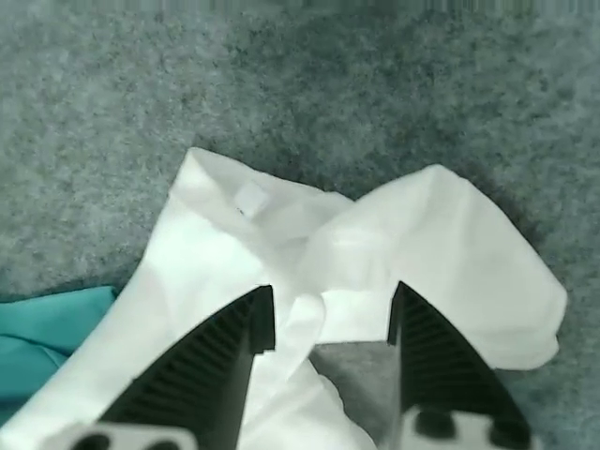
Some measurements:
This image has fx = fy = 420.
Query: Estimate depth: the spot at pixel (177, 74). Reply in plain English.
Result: Looks like 187 millimetres.
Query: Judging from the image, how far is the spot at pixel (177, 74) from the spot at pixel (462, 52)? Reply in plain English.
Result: 123 millimetres or so.
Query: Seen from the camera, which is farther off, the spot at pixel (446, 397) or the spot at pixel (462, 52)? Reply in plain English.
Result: I'd go with the spot at pixel (462, 52).
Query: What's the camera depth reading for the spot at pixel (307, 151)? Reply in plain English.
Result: It's 193 millimetres away.
